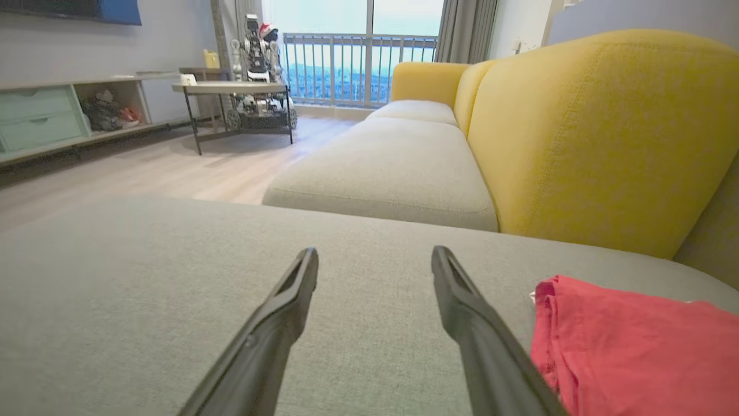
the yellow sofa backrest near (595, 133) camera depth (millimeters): 445
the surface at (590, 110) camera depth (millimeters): 437
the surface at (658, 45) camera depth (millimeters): 392
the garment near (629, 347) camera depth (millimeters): 194
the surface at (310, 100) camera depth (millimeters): 3943
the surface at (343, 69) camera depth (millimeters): 3675
